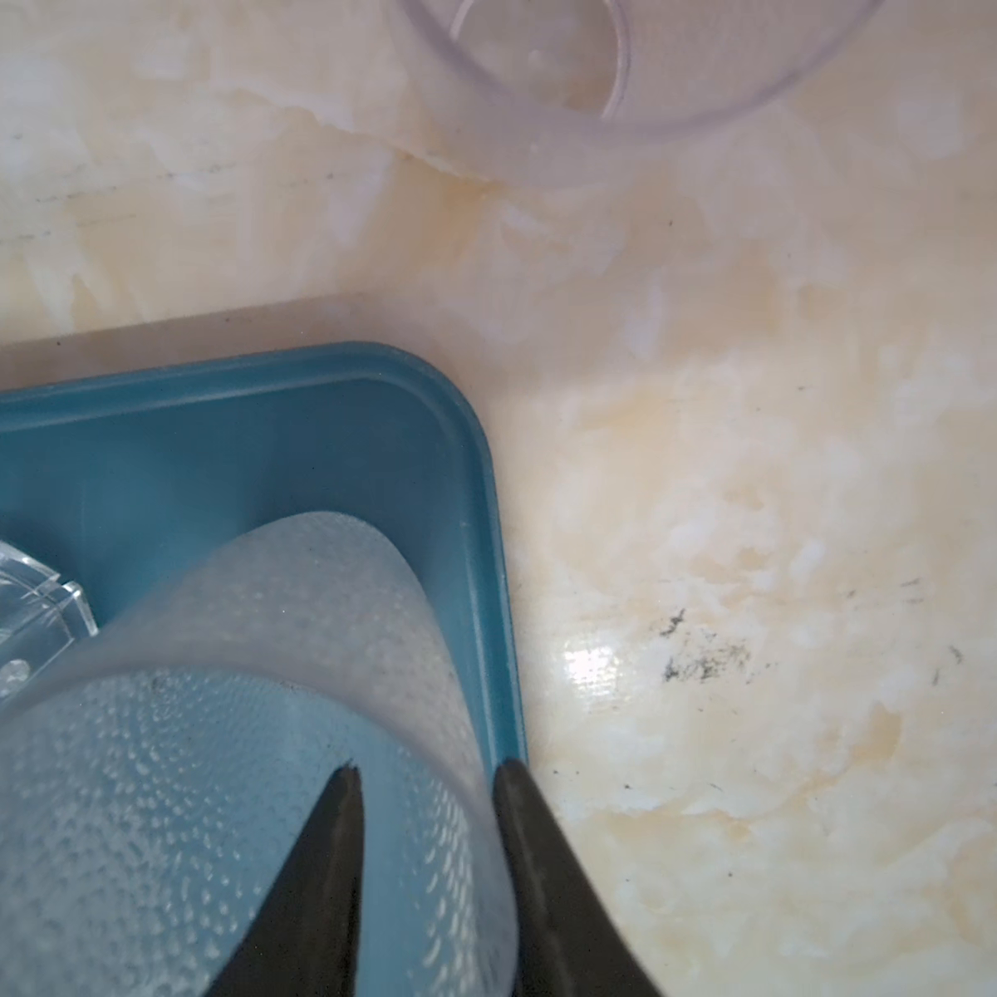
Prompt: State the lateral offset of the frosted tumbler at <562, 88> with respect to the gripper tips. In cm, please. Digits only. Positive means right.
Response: 3.2

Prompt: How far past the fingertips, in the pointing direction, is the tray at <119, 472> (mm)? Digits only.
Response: 80

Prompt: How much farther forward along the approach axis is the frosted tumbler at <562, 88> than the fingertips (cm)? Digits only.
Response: 10.4

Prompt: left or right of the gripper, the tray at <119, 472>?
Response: left

